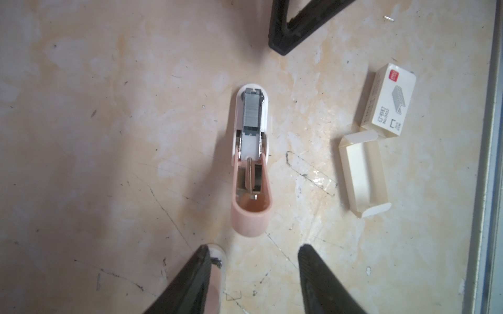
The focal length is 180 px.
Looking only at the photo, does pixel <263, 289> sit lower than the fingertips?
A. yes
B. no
A. yes
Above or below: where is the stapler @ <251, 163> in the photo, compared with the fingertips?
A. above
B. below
A. above
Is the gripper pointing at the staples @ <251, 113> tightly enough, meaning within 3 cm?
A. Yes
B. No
B. No
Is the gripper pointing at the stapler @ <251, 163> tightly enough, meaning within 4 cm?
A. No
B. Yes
B. Yes
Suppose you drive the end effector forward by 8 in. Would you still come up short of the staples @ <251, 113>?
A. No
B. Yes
A. No
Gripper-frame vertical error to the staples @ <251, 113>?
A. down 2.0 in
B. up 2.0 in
B. up 2.0 in
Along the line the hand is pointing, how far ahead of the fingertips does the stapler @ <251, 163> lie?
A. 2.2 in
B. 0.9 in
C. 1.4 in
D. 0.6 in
A. 2.2 in
